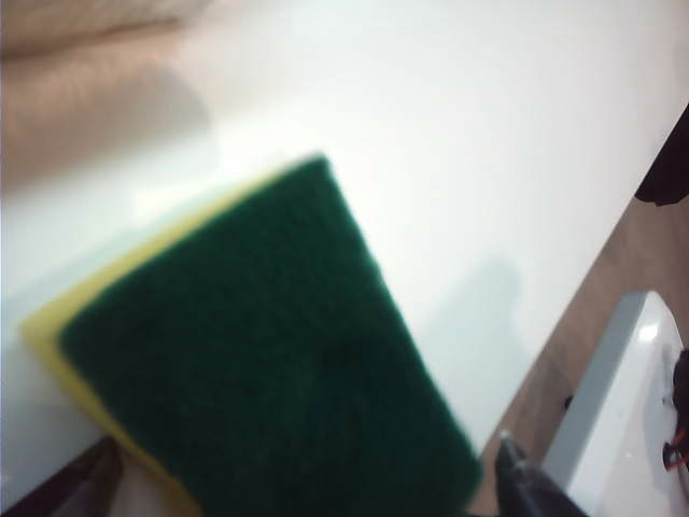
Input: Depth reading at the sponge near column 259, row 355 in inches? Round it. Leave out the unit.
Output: 5
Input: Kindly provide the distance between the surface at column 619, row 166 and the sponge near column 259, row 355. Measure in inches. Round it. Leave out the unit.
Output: 12
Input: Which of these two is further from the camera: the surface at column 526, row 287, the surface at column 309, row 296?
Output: surface at column 526, row 287
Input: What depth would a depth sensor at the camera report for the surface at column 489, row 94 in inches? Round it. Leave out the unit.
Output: 9
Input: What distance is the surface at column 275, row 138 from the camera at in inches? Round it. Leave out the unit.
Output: 6
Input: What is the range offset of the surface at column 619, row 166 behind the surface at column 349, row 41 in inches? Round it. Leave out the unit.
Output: 7
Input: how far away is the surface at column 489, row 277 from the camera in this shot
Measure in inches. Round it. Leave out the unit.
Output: 8
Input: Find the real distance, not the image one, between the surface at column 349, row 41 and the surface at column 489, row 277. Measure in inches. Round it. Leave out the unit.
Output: 4
